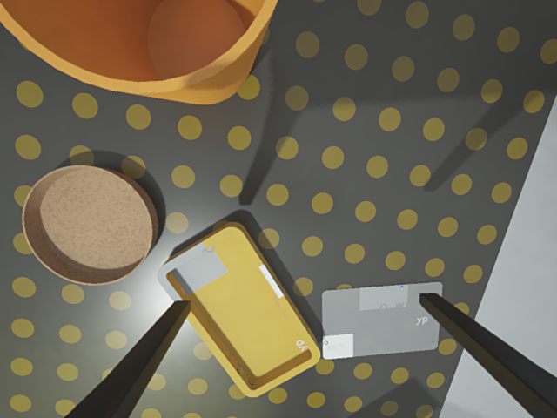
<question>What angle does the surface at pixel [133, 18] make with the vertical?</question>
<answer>Around 9 deg.</answer>
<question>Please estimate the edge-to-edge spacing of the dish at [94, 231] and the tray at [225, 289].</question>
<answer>Around 1 centimeter.</answer>
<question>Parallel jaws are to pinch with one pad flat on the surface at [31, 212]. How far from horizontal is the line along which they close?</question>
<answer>Around 5 deg.</answer>
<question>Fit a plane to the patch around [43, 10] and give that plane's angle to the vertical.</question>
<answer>Around 9 deg.</answer>
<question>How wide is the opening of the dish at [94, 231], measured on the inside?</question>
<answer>Around 7 centimeters.</answer>
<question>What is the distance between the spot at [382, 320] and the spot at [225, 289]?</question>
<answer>Around 11 centimeters.</answer>
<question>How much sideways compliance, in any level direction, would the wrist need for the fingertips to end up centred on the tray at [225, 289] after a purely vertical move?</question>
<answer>Around 5 centimeters.</answer>
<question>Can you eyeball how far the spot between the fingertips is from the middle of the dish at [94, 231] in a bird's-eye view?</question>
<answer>Around 12 centimeters.</answer>
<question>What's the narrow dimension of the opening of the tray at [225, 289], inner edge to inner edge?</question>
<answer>Around 5 centimeters.</answer>
